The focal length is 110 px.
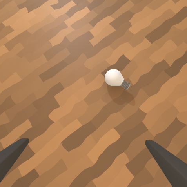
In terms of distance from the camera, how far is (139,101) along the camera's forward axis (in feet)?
0.562

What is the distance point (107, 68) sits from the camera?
184 millimetres

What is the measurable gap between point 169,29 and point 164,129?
176mm

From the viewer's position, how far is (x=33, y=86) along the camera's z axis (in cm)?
17.9

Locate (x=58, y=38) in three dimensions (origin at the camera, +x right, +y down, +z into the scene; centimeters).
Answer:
(-6.5, -10.2, 19.9)

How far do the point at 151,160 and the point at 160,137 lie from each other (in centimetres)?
3.4

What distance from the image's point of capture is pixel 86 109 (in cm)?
16.9

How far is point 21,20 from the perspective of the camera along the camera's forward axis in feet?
0.688

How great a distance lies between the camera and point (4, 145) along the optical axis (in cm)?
15.9

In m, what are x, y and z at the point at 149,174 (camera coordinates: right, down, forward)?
(0.076, 0.111, 0.149)

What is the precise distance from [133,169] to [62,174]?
0.325ft

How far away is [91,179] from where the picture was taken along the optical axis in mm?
148

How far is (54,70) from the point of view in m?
0.185

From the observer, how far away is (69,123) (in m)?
0.165

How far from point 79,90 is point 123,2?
19.8 cm

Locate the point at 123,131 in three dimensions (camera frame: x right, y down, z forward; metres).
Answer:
(0.044, 0.056, 0.162)

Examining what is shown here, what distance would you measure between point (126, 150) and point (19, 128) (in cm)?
16.5

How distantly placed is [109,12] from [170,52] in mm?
134
